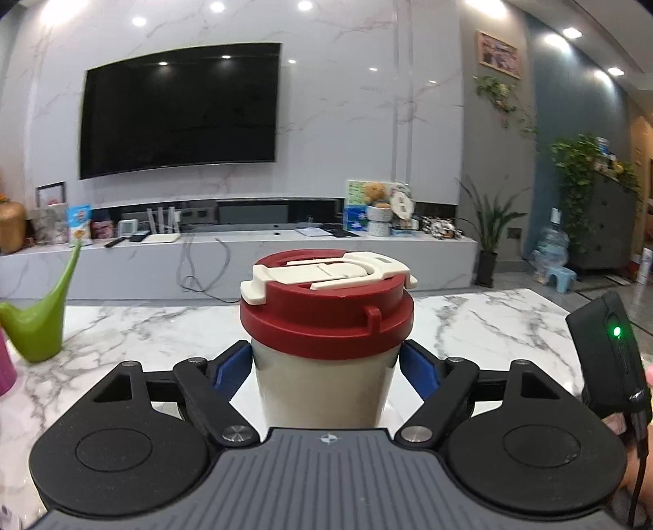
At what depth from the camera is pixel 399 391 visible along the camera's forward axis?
0.33 meters

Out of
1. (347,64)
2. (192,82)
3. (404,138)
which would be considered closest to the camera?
(192,82)

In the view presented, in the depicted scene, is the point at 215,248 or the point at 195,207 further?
the point at 195,207

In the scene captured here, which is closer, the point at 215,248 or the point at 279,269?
the point at 279,269

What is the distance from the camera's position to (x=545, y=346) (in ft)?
1.34

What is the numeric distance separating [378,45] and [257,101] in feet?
2.69

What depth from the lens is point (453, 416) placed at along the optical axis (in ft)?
0.22

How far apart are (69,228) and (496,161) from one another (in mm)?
2816

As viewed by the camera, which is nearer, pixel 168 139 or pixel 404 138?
pixel 168 139

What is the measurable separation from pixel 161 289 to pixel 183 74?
114.7 cm

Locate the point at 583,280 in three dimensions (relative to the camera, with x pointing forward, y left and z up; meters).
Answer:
(2.008, -2.266, -0.065)

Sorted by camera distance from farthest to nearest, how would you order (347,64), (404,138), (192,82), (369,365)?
(404,138) → (347,64) → (192,82) → (369,365)

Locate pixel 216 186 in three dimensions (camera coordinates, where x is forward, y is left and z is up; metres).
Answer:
(1.542, 0.611, 0.470)

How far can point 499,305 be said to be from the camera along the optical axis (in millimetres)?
567

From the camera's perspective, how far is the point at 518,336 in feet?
1.46

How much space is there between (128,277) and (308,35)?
1.65 metres

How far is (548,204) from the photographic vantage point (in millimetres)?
1983

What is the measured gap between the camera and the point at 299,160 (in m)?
1.59

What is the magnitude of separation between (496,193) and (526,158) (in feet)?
1.44

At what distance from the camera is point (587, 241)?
6.282 ft

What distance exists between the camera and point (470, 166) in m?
1.78

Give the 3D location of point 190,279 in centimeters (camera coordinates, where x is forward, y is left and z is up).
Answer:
(141.3, 68.3, -3.4)

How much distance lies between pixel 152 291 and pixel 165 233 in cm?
33.2
